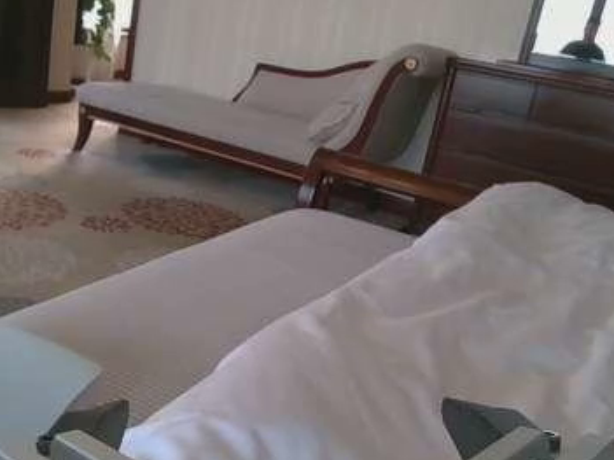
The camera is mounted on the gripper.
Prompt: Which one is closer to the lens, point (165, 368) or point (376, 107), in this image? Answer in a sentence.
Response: Point (165, 368) is the nearer one.

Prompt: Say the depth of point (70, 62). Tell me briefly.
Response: 5.00 metres, roughly.

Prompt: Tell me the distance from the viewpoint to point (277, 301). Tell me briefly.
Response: About 1.18 metres.

